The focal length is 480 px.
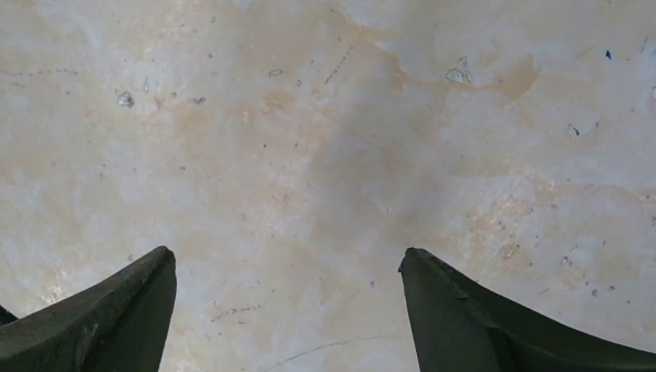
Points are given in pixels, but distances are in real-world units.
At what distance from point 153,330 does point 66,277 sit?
19.8 centimetres

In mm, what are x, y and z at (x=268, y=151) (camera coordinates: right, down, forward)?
(-31, -18, 245)

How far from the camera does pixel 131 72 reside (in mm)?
249

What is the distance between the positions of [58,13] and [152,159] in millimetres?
93

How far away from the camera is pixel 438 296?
0.378ft

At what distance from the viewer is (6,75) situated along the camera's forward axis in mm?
262

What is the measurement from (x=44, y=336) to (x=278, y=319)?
0.640ft

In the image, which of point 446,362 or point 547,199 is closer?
point 446,362

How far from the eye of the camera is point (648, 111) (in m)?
0.213

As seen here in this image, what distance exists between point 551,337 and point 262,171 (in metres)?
0.185

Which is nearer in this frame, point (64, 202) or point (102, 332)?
point (102, 332)

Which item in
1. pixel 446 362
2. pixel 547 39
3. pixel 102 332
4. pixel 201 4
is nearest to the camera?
pixel 102 332

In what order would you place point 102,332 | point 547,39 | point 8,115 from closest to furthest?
point 102,332, point 547,39, point 8,115

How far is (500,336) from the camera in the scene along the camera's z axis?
0.083 metres

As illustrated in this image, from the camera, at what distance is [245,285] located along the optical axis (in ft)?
0.863

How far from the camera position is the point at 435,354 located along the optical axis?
0.388 ft

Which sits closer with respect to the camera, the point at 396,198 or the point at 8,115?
the point at 396,198

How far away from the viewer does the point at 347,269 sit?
0.251 meters

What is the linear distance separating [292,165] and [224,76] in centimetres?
5.7

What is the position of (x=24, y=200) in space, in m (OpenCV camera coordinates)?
(-0.183, 0.009, 0.277)

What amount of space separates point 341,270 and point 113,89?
156mm

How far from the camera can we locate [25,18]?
25.3 centimetres

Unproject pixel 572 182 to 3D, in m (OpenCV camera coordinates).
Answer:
(0.112, -0.002, 0.225)
